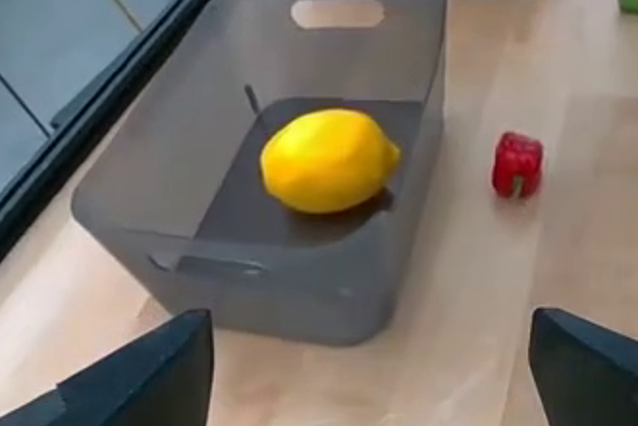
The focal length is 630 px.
Left or right of the claw is the pale grey bin at 293,274?
[a] right
[b] left
b

The yellow lemon at 332,155 — how far ahead of the fingertips along the approach axis?
[a] 867 mm
[b] 202 mm
[c] 97 mm
[d] 418 mm
b

How much more must the gripper move forward for its fingers to be level with the red pepper at 519,149?
[a] 211 mm
[b] 101 mm
[c] 48 mm
[d] 23 mm
a

From the jaws, how far left or right is the red pepper at 519,149?
[a] right 89 mm
[b] left 89 mm
a

